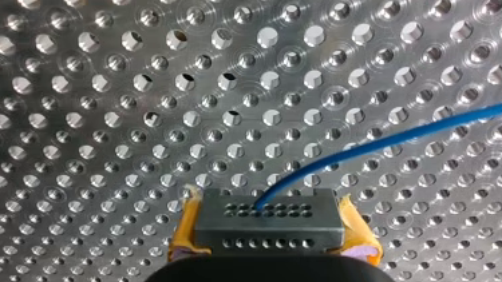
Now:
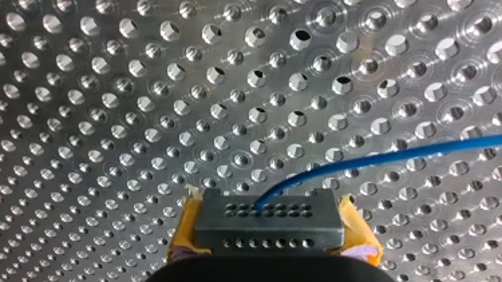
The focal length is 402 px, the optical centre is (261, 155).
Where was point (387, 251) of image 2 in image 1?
hidden
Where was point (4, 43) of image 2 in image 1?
out of view
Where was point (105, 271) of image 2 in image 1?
out of view
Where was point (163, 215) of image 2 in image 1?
[6, 254]
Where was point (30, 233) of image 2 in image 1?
out of view
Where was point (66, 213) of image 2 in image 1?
out of view
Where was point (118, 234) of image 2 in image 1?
out of view
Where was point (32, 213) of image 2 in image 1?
out of view
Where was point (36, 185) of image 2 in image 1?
out of view
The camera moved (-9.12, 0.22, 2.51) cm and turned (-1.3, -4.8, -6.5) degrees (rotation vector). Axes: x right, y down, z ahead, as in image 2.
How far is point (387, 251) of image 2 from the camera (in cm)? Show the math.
Same point in image 1: hidden, so can't triangulate
Depth ≈ 24.3 cm
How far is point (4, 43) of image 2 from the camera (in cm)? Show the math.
Same point in image 1: out of view, so can't triangulate
Depth ≈ 20.8 cm
